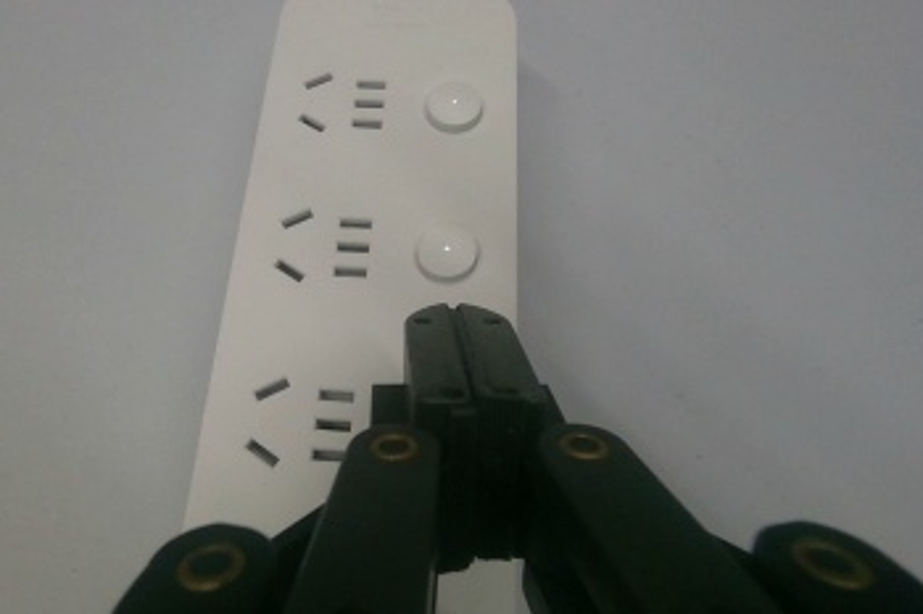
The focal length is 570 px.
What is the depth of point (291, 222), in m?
0.14
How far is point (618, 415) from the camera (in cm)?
15.1
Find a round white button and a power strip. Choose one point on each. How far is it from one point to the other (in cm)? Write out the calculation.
Round white button: pixel (454, 104), depth ~ 14.2 cm
Power strip: pixel (381, 225), depth ~ 13.2 cm
Gap across the image ~ 3.7 cm
Depth gap = 14.2 - 13.2 = 1.0 cm
Total distance = sqrt(gap across the image**2 + depth gap**2) = sqrt(3.7**2 + 1.0**2) = 3.8 cm
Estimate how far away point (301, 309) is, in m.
0.13
